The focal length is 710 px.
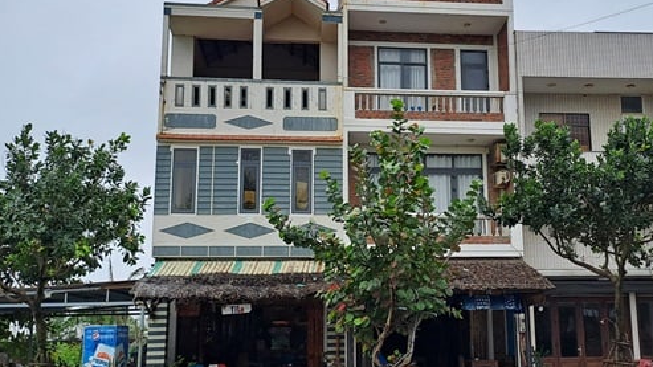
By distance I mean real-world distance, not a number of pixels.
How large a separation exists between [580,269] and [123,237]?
12.5 m

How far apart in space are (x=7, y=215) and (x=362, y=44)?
11221 millimetres

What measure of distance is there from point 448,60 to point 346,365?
8922 mm

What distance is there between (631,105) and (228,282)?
13145 millimetres

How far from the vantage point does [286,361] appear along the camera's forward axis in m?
18.7

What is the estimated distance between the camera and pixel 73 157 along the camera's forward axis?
1228cm

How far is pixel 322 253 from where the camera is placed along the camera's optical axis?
40.0 feet

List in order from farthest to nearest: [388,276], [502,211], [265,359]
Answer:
1. [265,359]
2. [502,211]
3. [388,276]

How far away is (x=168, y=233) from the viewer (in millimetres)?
17961

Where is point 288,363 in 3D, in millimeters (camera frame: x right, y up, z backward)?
(-983, -4700, -18674)

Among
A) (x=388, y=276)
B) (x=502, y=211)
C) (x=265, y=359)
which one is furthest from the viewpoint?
(x=265, y=359)

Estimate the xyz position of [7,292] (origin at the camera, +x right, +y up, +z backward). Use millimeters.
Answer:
(-5153, -1764, -12085)

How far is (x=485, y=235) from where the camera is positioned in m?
18.5

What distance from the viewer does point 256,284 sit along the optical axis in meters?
15.8

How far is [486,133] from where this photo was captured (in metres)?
18.4

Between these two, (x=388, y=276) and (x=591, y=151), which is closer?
(x=388, y=276)

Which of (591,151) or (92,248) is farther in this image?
(591,151)

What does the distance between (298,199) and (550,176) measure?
7.36 meters

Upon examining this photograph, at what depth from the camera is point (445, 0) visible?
62.6 feet

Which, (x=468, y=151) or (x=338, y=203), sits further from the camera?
(x=468, y=151)

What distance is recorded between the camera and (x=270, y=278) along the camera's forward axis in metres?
16.2

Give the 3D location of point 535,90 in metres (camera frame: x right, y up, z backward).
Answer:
(6.19, 2.75, -20.47)

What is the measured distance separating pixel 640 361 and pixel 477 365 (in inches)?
202
